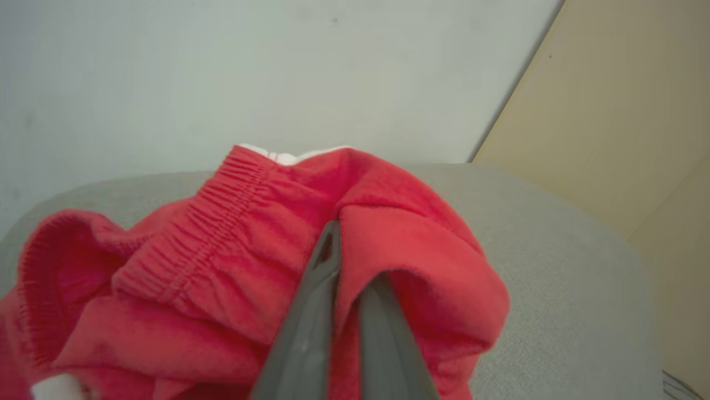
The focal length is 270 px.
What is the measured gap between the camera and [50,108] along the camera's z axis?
325 mm

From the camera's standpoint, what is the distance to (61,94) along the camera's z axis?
0.320 m

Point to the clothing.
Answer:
(249, 266)

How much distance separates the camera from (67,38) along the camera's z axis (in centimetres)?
28.4

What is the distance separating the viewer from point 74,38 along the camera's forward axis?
286 millimetres

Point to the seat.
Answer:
[554,266]

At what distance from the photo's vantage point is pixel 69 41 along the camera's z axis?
287 mm
